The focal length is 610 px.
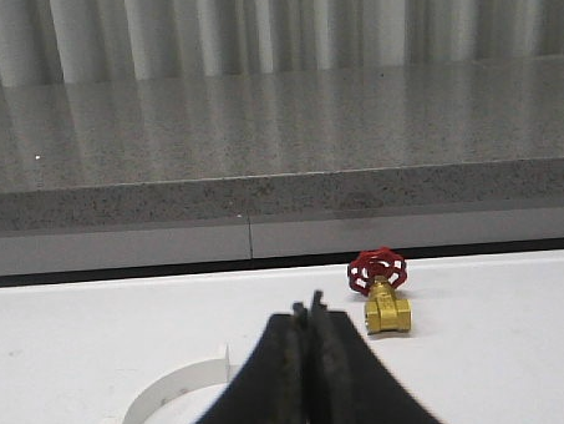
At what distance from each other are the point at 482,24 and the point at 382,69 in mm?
214

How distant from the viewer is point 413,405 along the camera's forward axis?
0.276 ft

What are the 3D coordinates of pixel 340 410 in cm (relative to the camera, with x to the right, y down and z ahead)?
(0.8, 2.7, 8.3)

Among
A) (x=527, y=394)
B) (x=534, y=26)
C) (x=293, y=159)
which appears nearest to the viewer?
(x=527, y=394)

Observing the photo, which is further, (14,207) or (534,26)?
(534,26)

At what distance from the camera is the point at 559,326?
18.64 inches

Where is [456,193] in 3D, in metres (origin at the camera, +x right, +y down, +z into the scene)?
(0.166, -0.017, 0.576)

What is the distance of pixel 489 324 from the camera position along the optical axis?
484 millimetres

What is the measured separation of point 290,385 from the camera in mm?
94

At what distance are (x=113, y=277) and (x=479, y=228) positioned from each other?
0.367 meters

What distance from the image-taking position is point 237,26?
116.2 cm

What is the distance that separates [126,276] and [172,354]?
0.158 meters

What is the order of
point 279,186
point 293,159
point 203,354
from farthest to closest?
point 293,159
point 279,186
point 203,354

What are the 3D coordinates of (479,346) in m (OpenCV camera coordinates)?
(0.150, 0.101, 0.459)

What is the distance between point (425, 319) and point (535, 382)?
0.105 m

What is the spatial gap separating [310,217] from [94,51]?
2.483ft

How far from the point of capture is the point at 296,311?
135 mm

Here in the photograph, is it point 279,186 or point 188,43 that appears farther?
point 188,43

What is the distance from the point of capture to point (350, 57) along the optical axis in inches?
46.13

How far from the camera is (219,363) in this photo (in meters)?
0.444

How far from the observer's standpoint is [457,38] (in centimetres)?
114.2

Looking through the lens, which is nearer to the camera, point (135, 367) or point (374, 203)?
point (135, 367)

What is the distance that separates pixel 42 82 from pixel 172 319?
83.7 cm
